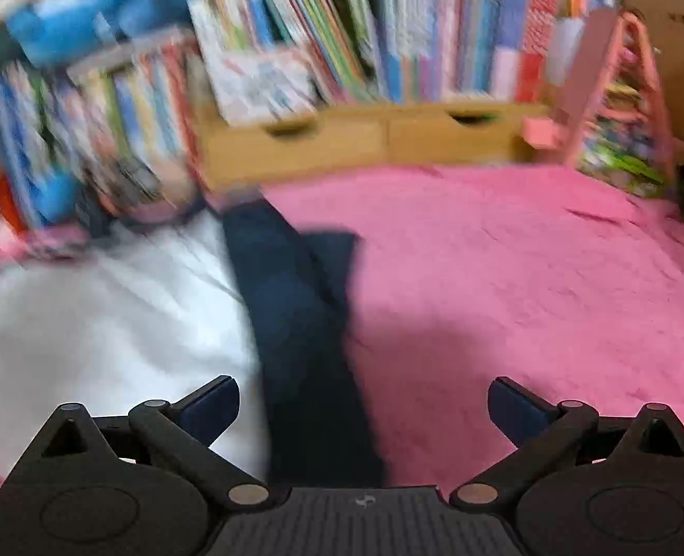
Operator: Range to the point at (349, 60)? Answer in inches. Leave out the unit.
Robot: 18.8
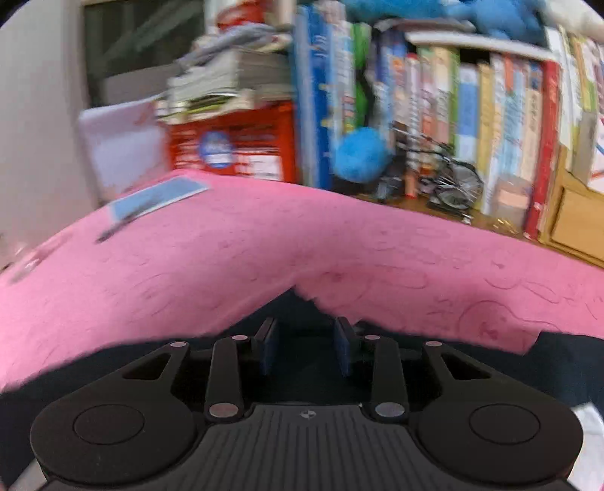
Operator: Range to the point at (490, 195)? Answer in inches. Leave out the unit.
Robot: 11.9
